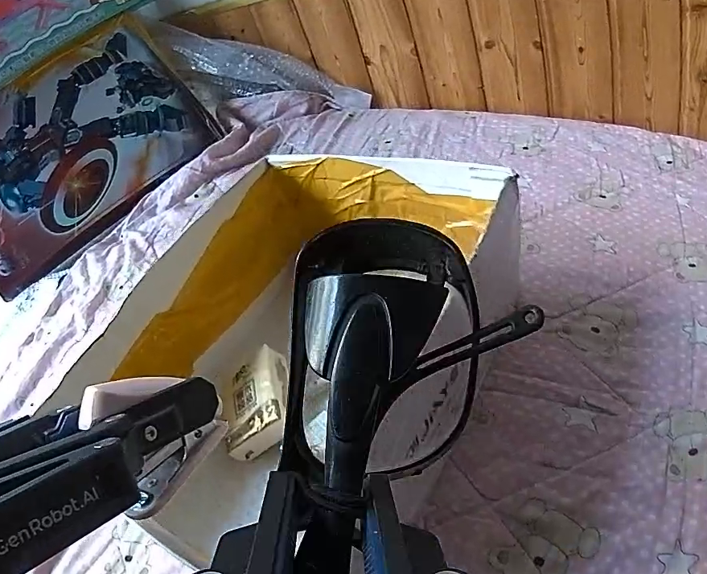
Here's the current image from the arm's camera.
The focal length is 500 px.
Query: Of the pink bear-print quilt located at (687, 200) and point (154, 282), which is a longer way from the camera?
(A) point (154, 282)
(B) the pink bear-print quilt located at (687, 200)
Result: B
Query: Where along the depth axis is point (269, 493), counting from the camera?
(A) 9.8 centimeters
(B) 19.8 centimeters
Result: A
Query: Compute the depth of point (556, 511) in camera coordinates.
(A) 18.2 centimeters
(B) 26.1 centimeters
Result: B
